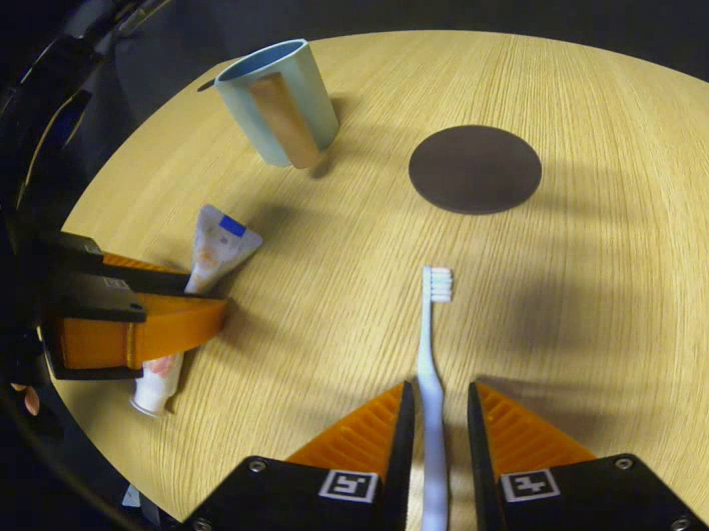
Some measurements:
How far is it from the cup near (277, 102) over to the point at (394, 138)? Reply in plain English.
They're about 95 millimeters apart.

Give the range difference of the coaster near (474, 168) relative to the toothbrush near (432, 388). Reply in plain English.
Close to 49 millimeters.

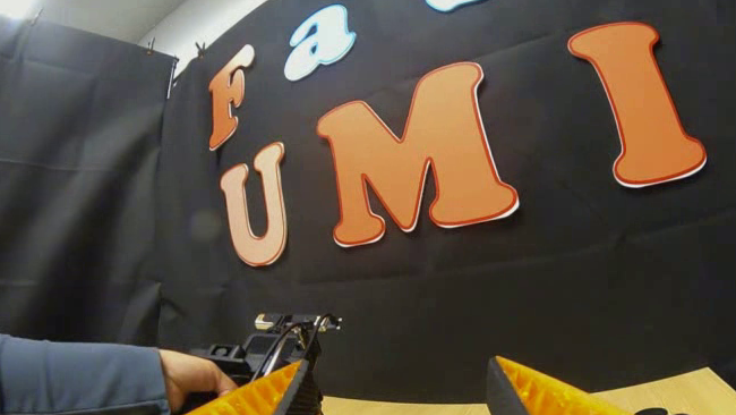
How far is it from the point at (430, 32) over to the point at (530, 305)? Reply in plain English.
They're about 566 millimeters apart.

Give the range difference of the point at (430, 32) relative to the point at (570, 254). Reply in plain English.
Close to 163 millimeters.

